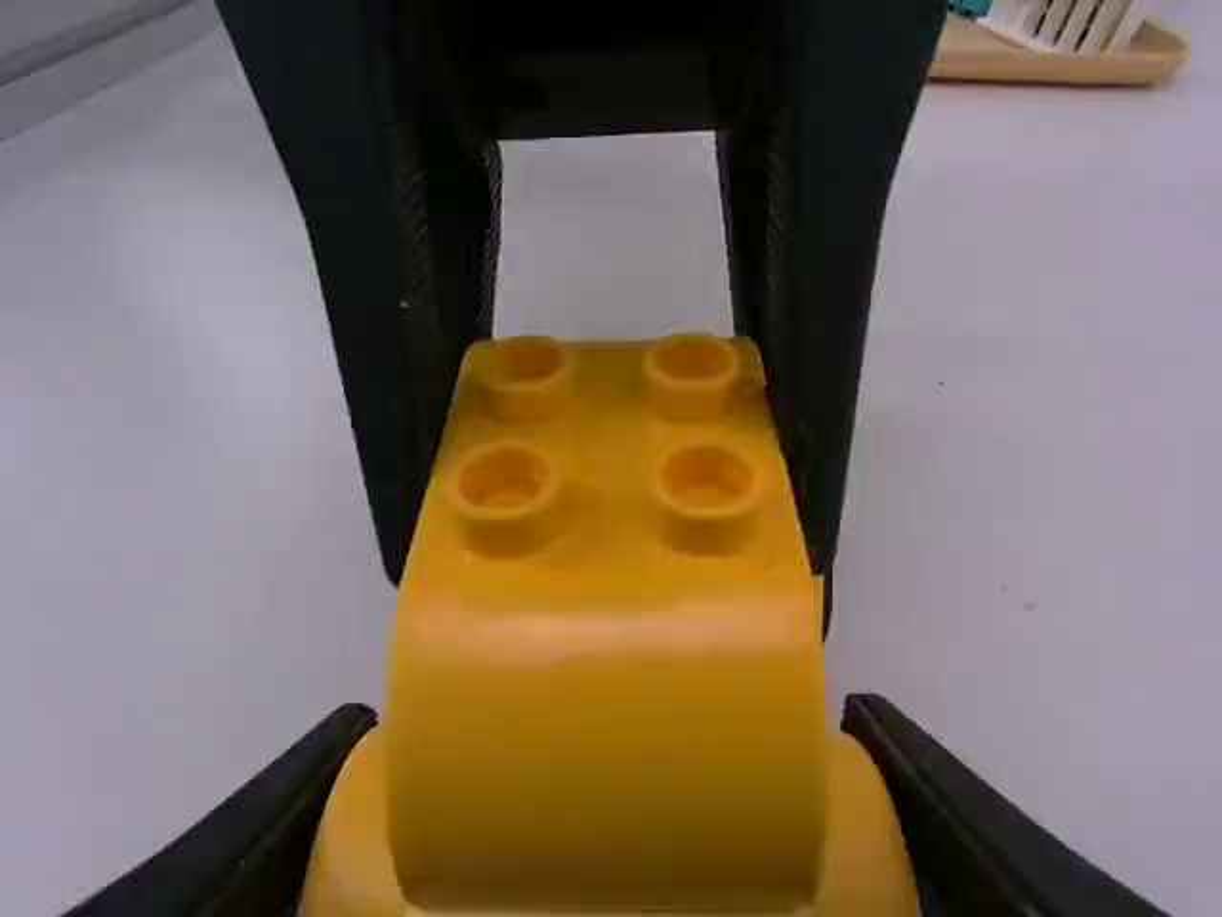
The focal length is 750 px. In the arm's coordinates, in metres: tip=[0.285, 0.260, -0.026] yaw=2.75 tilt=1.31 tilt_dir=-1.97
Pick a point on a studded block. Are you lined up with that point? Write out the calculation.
Studded block: pixel (606, 619)
Spot straight below the gripper: (618, 742)
Gap right in the picture: about -0.001 m
Gap up in the picture: about -0.012 m, ignoring height (the point only appears above the landing spot because of the viewpoint)
Picture right, in the arm's axes = (cos(yaw), sin(yaw)) = (cos(2.75), sin(2.75)) = (-0.924, 0.382)
Picture up, in the arm's axes = (-sin(yaw), cos(yaw)) = (-0.382, -0.924)
Move = gap right * picture right + gap up * picture up = -0.001 * (-0.924, 0.382) + (-0.012) * (-0.382, -0.924) = (0.006, 0.011) m
New position = tip + move = (0.285, 0.260) + (0.006, 0.011) = (0.291, 0.271) m
Length of the move = sqrt(0.006^2 + 0.011^2) = 0.013 m
Lined up (within 0.02 m)? 0.013 < 0.02, so yes
